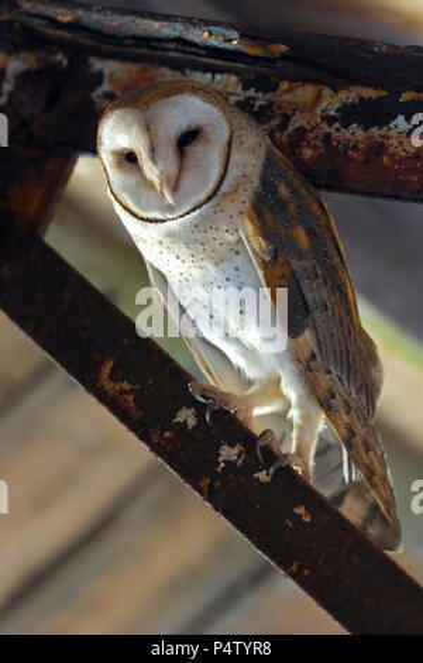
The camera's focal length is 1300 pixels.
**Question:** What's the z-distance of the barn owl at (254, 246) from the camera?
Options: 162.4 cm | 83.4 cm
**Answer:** 83.4 cm

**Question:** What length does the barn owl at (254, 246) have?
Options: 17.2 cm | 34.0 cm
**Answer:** 34.0 cm

